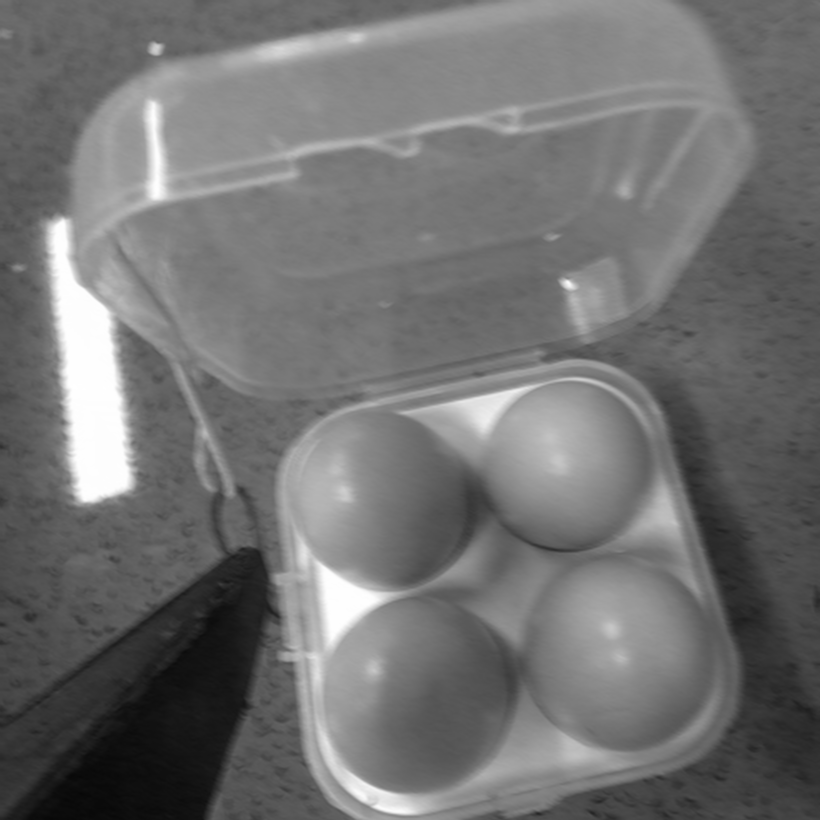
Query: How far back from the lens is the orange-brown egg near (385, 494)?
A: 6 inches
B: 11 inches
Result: A
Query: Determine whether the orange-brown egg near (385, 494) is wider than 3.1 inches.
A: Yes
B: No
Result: B
